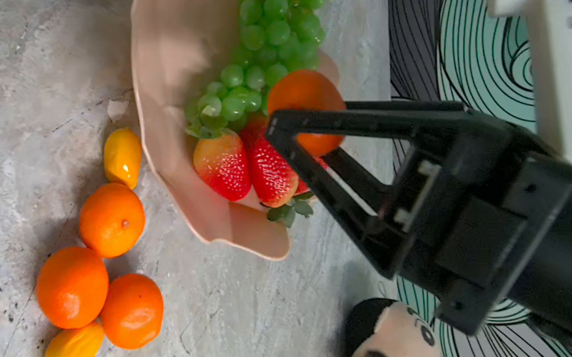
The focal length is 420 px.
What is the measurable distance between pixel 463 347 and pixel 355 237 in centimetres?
67.3

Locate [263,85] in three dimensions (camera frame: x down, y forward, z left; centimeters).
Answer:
(-7.2, 35.4, 2.1)

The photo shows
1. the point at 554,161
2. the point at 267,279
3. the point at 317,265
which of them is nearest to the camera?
the point at 554,161

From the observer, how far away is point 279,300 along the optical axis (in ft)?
1.506

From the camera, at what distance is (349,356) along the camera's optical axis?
0.578 m

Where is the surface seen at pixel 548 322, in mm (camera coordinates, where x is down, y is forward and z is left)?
(52, 213, -98)

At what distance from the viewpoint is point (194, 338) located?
34.9cm

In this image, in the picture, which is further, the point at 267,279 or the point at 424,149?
the point at 267,279

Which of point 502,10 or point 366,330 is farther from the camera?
point 366,330

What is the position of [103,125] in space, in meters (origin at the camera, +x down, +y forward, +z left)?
(-0.033, 0.267, 0.123)

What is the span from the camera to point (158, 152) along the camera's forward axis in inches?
10.74

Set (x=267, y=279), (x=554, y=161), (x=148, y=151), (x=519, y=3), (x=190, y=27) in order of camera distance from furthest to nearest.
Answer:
(x=267, y=279), (x=190, y=27), (x=148, y=151), (x=519, y=3), (x=554, y=161)

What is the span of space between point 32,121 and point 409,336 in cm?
45.9

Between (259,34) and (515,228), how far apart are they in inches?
8.81

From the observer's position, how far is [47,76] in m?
0.229

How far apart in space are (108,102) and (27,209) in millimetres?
89

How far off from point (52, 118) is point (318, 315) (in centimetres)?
38.7

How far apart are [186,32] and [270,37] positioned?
0.066m

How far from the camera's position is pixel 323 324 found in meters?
0.540

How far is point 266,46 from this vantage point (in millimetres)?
342

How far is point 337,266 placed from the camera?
576mm

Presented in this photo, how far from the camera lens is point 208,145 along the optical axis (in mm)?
307
